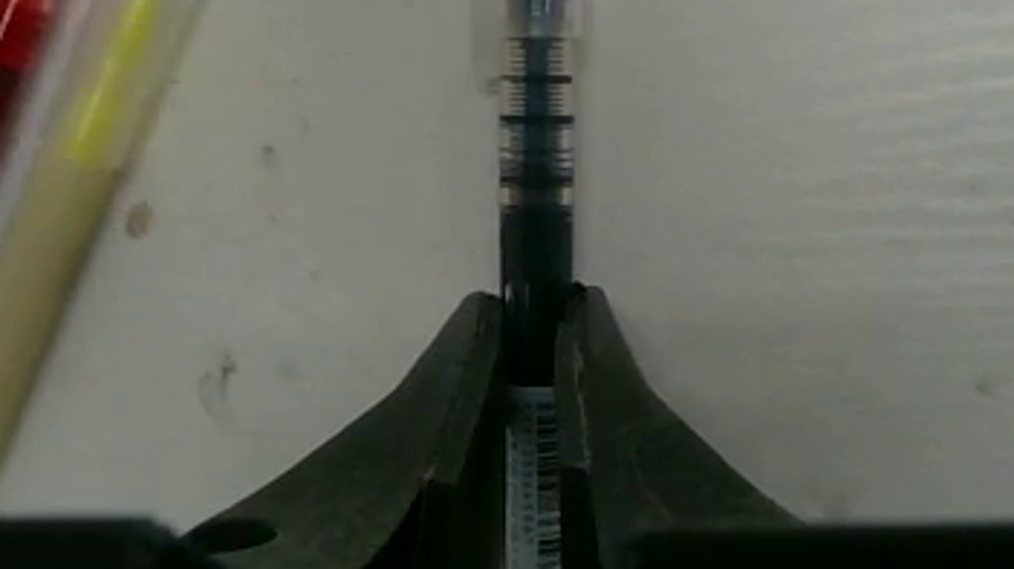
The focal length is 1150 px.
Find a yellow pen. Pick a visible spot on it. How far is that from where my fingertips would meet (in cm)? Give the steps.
Where the fingertips would meet: at (540, 315), depth ≈ 14.9 cm
Yellow pen: at (148, 1), depth ≈ 17.0 cm
Forward = object depth - fingertip depth = 17.0 - 14.9 = 2.1 cm
Right of the fingertips ≈ -5.9 cm
Down from the fingertips ≈ -4.4 cm
Total distance = sqrt(forward^2 + right^2 + down^2) = sqrt(2.1^2 + (-5.9)^2 + (-4.4)^2) = 7.7 cm
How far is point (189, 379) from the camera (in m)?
0.172
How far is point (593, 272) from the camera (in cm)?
15.6
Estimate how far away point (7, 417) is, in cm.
17.9
